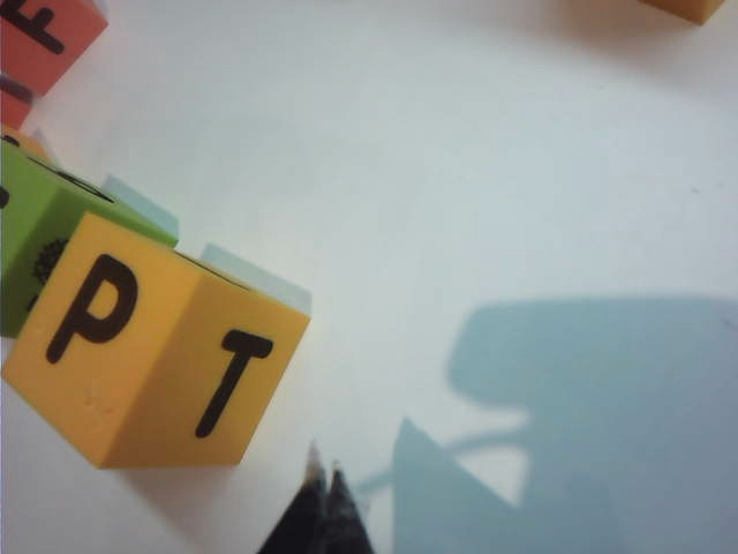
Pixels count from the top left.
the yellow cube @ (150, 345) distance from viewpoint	124 millimetres
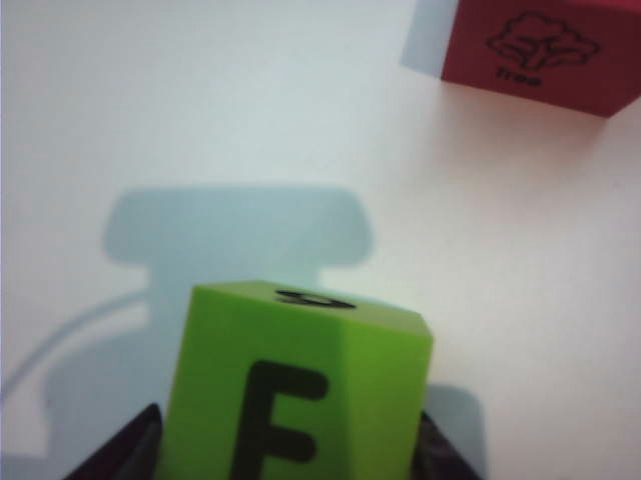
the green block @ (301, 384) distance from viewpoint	88 millimetres
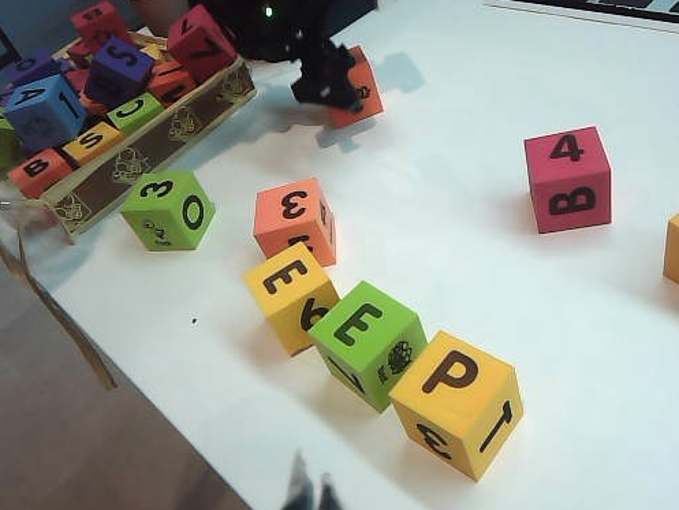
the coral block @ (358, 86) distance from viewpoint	597 millimetres
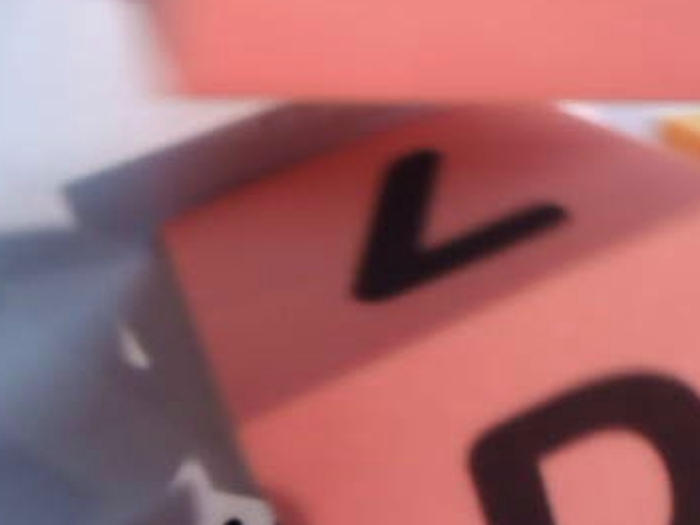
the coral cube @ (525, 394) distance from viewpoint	76 millimetres
